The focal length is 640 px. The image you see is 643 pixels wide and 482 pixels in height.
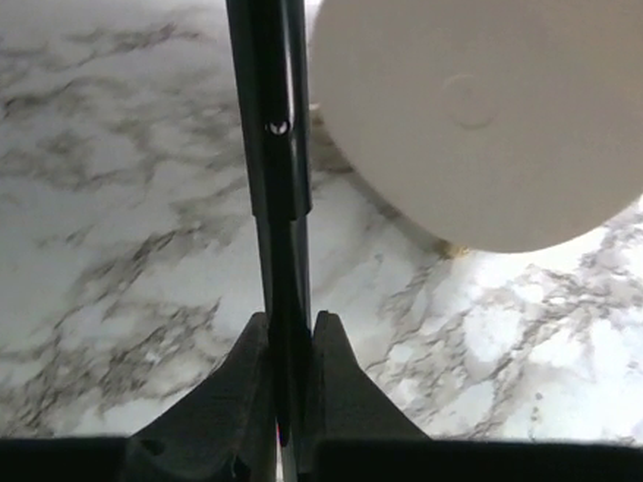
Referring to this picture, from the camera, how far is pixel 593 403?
513mm

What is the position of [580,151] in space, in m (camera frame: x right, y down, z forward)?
(0.151, -0.052, 0.365)

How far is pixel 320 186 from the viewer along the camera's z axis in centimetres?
48.3

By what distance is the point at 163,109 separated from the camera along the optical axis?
45.1 cm

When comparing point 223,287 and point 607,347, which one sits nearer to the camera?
point 223,287

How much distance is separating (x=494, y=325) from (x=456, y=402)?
0.256 feet

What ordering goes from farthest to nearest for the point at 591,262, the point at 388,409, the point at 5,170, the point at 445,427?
the point at 591,262 → the point at 445,427 → the point at 5,170 → the point at 388,409

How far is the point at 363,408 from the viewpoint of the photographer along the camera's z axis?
0.088 metres

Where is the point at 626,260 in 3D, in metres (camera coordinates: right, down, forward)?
(0.297, 0.019, 0.611)

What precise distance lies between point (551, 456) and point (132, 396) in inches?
13.99

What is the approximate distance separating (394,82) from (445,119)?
0.041 m

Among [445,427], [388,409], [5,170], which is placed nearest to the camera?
[388,409]

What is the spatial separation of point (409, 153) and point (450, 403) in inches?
7.11

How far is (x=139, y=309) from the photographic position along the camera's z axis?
1.255 feet

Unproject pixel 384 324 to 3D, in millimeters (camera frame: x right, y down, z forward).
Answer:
(45, 60, 455)

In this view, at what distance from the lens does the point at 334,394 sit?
9.5 centimetres

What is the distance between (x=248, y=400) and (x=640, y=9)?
296 mm

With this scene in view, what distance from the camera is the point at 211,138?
1.502 feet

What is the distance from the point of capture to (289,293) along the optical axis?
11.6cm

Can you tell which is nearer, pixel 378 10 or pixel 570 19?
pixel 570 19

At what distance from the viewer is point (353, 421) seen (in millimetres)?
83

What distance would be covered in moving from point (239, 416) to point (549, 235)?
1.210 feet
